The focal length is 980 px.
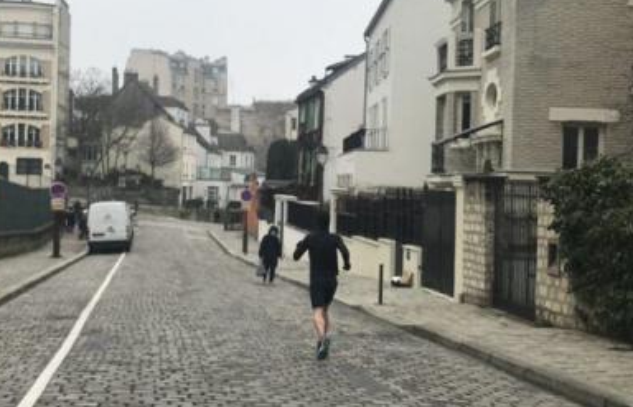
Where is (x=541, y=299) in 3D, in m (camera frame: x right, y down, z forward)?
(3.54, 1.50, 15.66)

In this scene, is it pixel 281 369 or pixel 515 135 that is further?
pixel 515 135

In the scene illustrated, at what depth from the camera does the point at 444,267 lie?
21.5 metres

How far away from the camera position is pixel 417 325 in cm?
1569

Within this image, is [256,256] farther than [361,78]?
No

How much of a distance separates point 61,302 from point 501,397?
37.3 feet

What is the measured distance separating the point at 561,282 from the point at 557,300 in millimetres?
320

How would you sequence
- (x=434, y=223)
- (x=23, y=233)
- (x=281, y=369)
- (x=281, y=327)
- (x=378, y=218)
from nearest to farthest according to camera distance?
(x=281, y=369) → (x=281, y=327) → (x=434, y=223) → (x=378, y=218) → (x=23, y=233)

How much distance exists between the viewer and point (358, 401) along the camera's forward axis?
909cm

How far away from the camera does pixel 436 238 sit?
2226 cm

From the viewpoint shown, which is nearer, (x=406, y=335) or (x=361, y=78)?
(x=406, y=335)

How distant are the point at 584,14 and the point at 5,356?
1943cm

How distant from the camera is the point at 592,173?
14141mm

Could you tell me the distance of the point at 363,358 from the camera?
12.3 m

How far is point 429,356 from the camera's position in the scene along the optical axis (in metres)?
12.9

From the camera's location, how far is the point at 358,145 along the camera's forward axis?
52707 mm

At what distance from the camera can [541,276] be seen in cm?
1565

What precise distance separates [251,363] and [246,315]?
601 cm

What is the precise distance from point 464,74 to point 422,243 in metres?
9.35

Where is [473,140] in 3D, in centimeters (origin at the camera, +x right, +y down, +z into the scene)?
(456, -182, 2859)

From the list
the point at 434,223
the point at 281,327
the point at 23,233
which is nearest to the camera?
the point at 281,327

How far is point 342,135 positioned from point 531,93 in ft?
115

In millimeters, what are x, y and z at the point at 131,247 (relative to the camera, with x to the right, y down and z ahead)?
(-8805, 2114, 46070)
